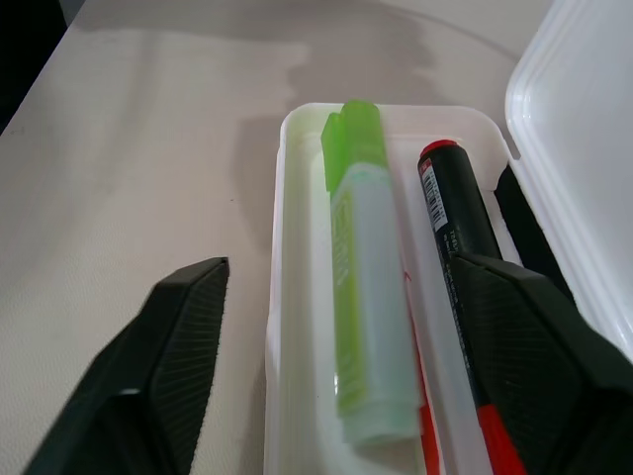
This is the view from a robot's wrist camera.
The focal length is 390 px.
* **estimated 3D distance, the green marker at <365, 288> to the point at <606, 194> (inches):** 3.0
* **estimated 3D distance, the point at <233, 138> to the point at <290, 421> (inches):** 4.9
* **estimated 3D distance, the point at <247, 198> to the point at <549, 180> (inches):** 4.5
